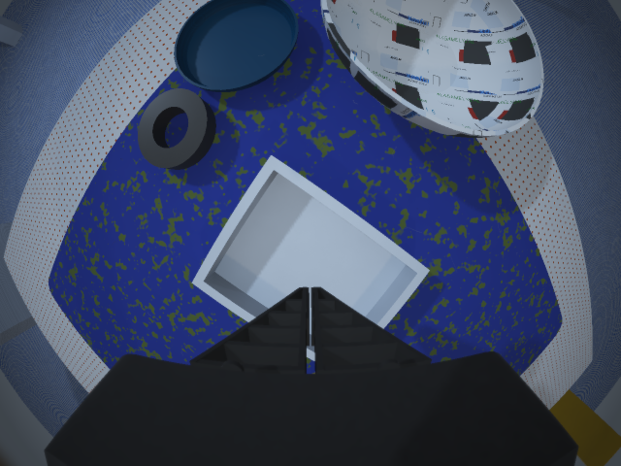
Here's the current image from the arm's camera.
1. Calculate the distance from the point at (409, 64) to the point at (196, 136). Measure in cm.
17
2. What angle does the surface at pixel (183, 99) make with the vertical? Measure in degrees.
90
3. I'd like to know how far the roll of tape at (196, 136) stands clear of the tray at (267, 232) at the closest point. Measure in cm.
5
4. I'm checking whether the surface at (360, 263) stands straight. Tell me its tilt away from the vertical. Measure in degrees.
90
